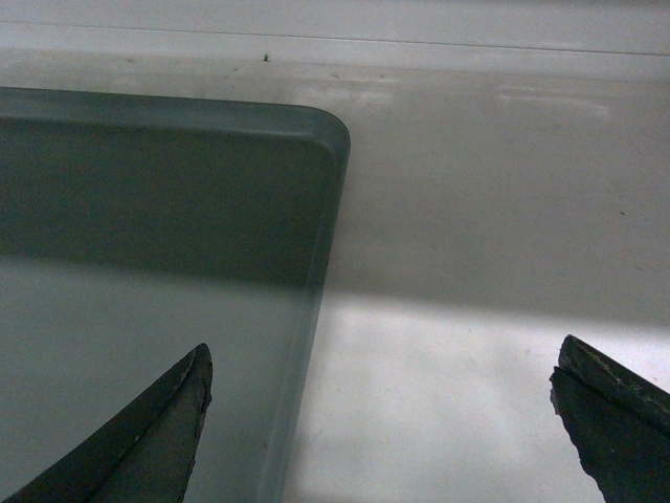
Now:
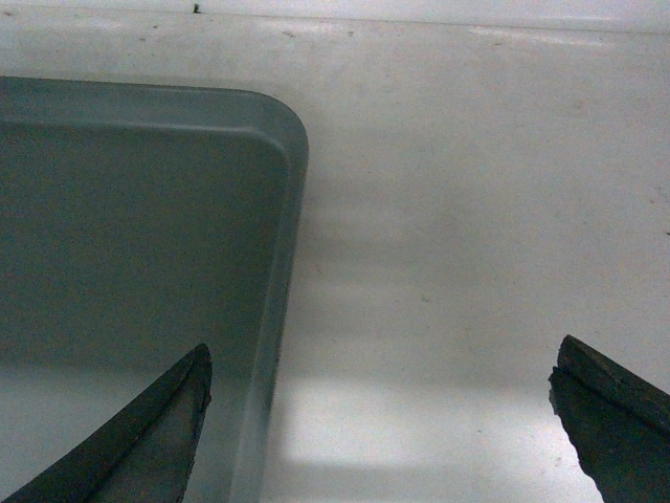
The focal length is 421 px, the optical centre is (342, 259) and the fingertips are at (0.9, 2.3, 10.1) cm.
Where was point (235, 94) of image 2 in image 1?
[295, 109]
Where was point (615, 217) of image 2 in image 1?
[582, 201]
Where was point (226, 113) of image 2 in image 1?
[290, 122]
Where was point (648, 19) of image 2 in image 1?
[614, 71]
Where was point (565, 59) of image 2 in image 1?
[547, 95]
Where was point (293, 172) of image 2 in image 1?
[338, 162]
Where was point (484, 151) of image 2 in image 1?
[482, 155]
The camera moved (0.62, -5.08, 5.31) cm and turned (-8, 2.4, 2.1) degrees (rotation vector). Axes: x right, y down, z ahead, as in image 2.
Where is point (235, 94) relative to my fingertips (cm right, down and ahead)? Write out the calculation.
Match in image 1: (295, 109)
Lens distortion: small
Corrected for the turn = (295, 109) rotated by (8, -2.4, -2.1) degrees = (266, 40)
Parallax in y = 40 - 94 = -54 px
Pixels from centre = 40 - 259 = -219 px
Depth = (focal length * move down - pixels from centre * move ahead) / parallax = (421 * (-5.08) - (-219) * 5.31) / (-54) = (-2138.68 - (-1162.89)) / (-54) = -975.79 / (-54) = 18.1 cm
Right of the camera = (x - centre x) * depth / focal length = (235 - 342) * 18.1 / 421 = -4.6 cm
Down from the camera = (y - centre y) * depth / focal length = (94 - 259) * 18.1 / 421 = -7.1 cm
Offset = (right, down, depth) - fingertips = (-4.6, -7.1, 18.1) - (0.9, 2.3, 10.1) = (-5.5, -9.4, 8.0) cm
Between the fingers? no
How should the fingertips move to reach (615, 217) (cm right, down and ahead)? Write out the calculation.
Match in image 1: (582, 201)
Lens distortion: small
Corrected for the turn = (582, 201) rotated by (8, -2.4, -2.1) degrees = (563, 133)
Parallax in y = 133 - 217 = -84 px
Pixels from centre = 133 - 259 = -126 px
Depth = (focal length * move down - pixels from centre * move ahead) / parallax = (421 * (-5.08) - (-126) * 5.31) / (-84) = (-2138.68 - (-669.06)) / (-84) = -1469.62 / (-84) = 17.5 cm
Right of the camera = (x - centre x) * depth / focal length = (615 - 342) * 17.5 / 421 = 11.3 cm
Down from the camera = (y - centre y) * depth / focal length = (217 - 259) * 17.5 / 421 = -1.7 cm
Offset = (right, down, depth) - fingertips = (11.3, -1.7, 17.5) - (0.9, 2.3, 10.1) = (10.4, -4.0, 7.4) cm
Between the fingers? no
